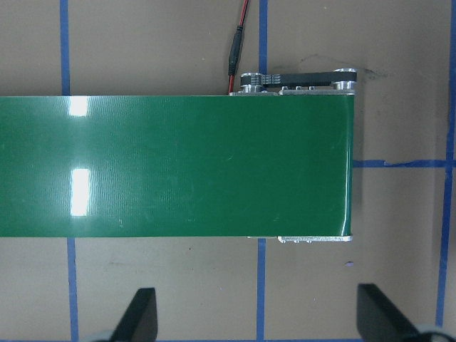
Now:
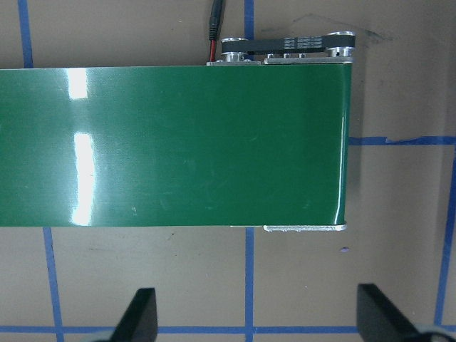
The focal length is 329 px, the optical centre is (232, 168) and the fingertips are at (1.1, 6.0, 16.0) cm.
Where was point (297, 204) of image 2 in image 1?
[308, 216]
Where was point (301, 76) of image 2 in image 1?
[311, 105]
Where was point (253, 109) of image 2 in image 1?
[268, 133]
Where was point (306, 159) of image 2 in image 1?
[315, 177]
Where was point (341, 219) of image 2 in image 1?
[348, 231]
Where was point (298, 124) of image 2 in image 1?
[308, 147]
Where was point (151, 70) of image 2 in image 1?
[176, 98]
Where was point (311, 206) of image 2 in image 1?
[320, 219]
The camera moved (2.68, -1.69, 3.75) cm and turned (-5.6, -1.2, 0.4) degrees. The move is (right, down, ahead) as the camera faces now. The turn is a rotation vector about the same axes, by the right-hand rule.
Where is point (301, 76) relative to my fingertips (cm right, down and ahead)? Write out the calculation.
In image 1: (311, 105)
Lens distortion: small
Without the rotation = (311, 105) rotated by (5.6, 1.2, -0.4) degrees = (320, 70)
Parallax in x = 320 − 301 = 19 px
Pixels from centre = 320 − 232 = 88 px
Depth = (focal length × move right − pixels from centre × move ahead) ÷ parallax = (329 × 2.68 − 88 × 3.75) ÷ 19 = (881.72 − 330) ÷ 19 = 551.72 ÷ 19 = 29.0 cm
Right of the camera = (x − centre x) × depth ÷ focal length = (301 − 232) × 29.0 ÷ 329 = 6.1 cm
Down from the camera = (y − centre y) × depth ÷ focal length = (76 − 168) × 29.0 ÷ 329 = -8.1 cm
Offset = (right, down, depth) − fingertips = (6.1, -8.1, 29.0) − (1.1, 6.0, 16.0) = (5.0, -14.1, 13.0) cm
If I closed now, would that point be between the fingertips? no
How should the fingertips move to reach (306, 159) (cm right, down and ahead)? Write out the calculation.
In image 1: (315, 177)
Lens distortion: small
Without the rotation = (315, 177) rotated by (5.6, 1.2, -0.4) degrees = (323, 144)
Parallax in x = 323 − 306 = 17 px
Pixels from centre = 323 − 232 = 91 px
Depth = (focal length × move right − pixels from centre × move ahead) ÷ parallax = (329 × 2.68 − 91 × 3.75) ÷ 17 = (881.72 − 341.25) ÷ 17 = 540.47 ÷ 17 = 31.8 cm
Right of the camera = (x − centre x) × depth ÷ focal length = (306 − 232) × 31.8 ÷ 329 = 7.2 cm
Down from the camera = (y − centre y) × depth ÷ focal length = (159 − 168) × 31.8 ÷ 329 = -0.9 cm
Offset = (right, down, depth) − fingertips = (7.2, -0.9, 31.8) − (1.1, 6.0, 16.0) = (6.1, -6.9, 15.8) cm
If I closed now, would that point be between the fingertips? no
